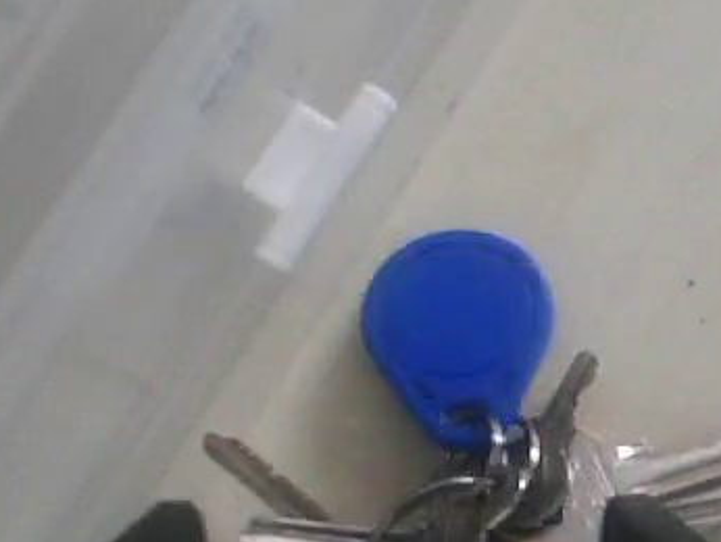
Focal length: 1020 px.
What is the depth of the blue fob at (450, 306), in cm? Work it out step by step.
Actual size: about 3.1 cm
Edge pixels: (404, 246), (522, 400)
Apparent size = sqrt((522 - 404)^2 + (400 - 246)^2) = 194 px
Distance = focal length * actual size / apparent size = 1020 * 3.1 / 194 = 16.3 cm
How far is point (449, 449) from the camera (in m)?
0.16
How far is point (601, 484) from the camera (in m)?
0.16
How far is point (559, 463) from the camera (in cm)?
16.1
